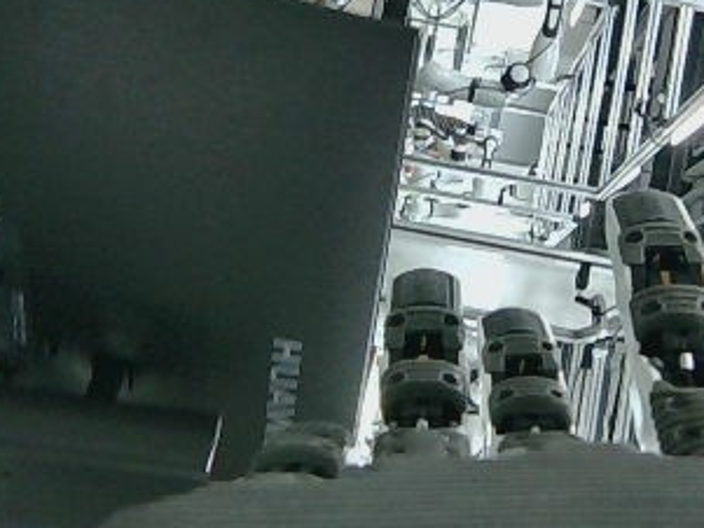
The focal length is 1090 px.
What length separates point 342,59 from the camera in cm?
56.5

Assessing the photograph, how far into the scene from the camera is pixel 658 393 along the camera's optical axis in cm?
20.7

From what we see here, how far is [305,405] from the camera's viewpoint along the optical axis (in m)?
0.698

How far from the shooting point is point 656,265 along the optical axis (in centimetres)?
23.0

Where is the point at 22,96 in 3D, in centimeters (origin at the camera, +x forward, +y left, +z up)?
(63.0, 18.6, 9.5)

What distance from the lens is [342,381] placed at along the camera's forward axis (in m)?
0.684

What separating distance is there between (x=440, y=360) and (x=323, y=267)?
1.359 feet

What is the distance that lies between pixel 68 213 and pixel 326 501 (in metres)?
0.577

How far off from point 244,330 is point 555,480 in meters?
0.565

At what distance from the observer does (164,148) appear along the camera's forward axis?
0.621m

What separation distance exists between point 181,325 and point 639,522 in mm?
593

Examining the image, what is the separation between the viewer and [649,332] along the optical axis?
8.75 inches

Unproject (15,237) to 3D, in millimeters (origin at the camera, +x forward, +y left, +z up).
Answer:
(689, 205, 17)

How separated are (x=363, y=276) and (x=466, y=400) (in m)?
0.409

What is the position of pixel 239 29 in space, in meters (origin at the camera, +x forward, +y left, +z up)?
(0.572, 0.059, 0.124)

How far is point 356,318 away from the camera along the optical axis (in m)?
0.656

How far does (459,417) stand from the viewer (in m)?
0.222

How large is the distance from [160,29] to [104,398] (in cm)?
23.6
